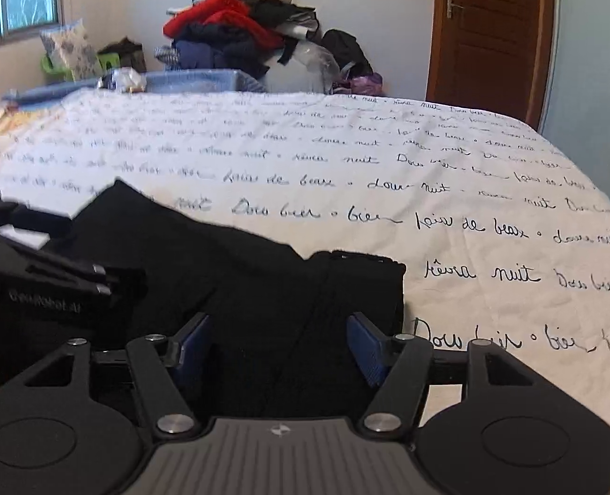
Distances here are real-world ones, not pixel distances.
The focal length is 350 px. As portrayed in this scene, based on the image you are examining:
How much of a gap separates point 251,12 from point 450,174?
1.906m

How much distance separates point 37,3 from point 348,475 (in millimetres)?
3151

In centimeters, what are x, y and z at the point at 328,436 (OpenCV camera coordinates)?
(0.4, 3.3, 5.5)

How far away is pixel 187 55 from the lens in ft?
5.388

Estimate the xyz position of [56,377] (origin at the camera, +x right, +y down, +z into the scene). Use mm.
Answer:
(-63, 34, 69)

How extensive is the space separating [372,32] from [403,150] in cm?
212.5

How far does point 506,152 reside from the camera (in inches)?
17.72

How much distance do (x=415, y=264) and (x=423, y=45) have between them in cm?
239.0

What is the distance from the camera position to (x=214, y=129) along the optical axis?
1.679 feet

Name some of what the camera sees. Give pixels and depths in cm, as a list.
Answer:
- brown panelled wooden door (486,16): 176.8 cm

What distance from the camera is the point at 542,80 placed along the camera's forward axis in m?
1.068

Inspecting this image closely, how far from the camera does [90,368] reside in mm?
70

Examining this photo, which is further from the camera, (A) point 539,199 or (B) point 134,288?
(A) point 539,199

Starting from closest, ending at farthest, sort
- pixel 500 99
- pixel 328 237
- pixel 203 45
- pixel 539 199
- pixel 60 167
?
pixel 328 237 < pixel 539 199 < pixel 60 167 < pixel 203 45 < pixel 500 99

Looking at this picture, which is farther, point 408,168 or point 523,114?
point 523,114

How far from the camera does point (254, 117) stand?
55.9 centimetres

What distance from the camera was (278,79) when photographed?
1857 millimetres

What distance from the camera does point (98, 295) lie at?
153 millimetres
